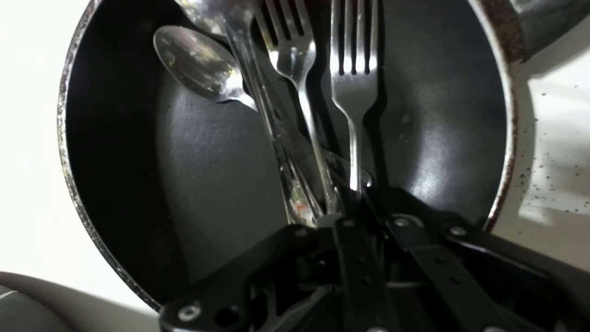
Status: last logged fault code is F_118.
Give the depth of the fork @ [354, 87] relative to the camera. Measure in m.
0.177 m

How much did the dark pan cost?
Can't tell from the photo.

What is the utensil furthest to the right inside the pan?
A metal fork.

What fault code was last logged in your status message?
The last logged fault code is F_118.

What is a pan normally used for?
Cooking food.

